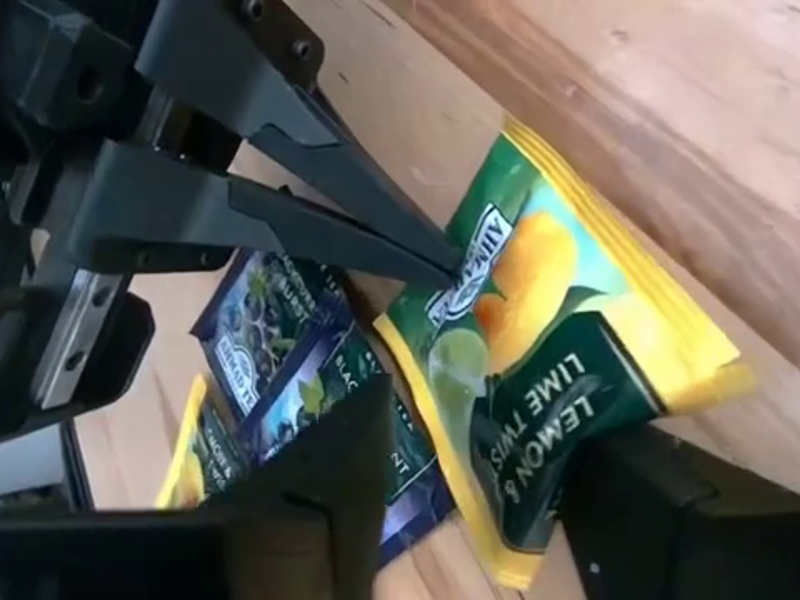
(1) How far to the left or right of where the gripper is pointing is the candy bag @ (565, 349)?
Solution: Approximately 1.8 centimeters to the right.
